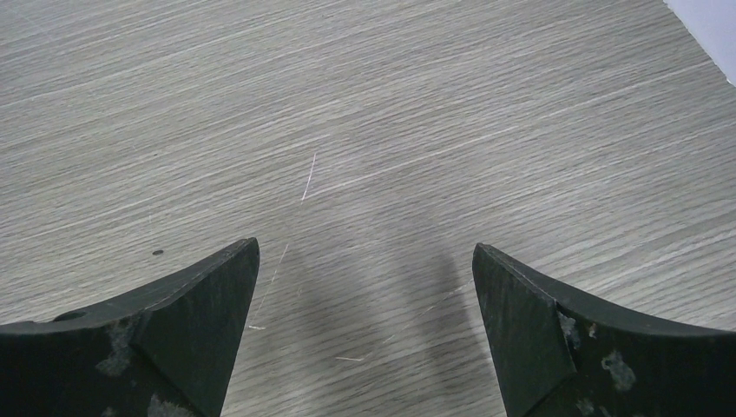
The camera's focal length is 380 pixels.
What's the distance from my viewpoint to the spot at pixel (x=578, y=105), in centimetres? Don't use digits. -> twenty-one centimetres
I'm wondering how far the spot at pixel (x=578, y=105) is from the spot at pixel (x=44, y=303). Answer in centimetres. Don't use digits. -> thirty-one centimetres
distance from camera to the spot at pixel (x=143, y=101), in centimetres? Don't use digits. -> twenty-three centimetres
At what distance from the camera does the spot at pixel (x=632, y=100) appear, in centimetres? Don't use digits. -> twenty-one centimetres
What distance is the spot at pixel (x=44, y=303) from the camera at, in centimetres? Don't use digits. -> nineteen centimetres
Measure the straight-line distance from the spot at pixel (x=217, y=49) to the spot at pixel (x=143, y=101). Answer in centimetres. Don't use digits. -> six centimetres
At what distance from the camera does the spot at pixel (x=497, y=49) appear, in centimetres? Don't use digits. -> twenty-three centimetres
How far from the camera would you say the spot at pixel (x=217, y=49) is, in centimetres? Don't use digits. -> twenty-four centimetres
